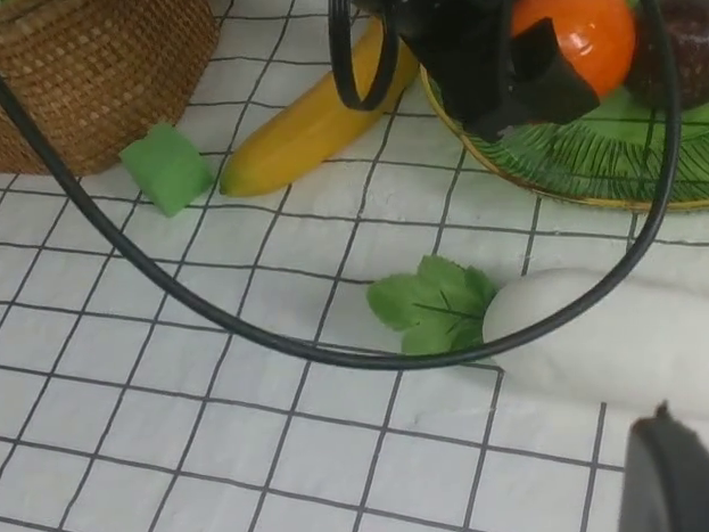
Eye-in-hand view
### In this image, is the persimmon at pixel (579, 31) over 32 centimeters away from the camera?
Yes

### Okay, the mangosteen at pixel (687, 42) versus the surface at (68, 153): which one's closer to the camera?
mangosteen at pixel (687, 42)

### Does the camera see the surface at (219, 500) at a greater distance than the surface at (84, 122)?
No

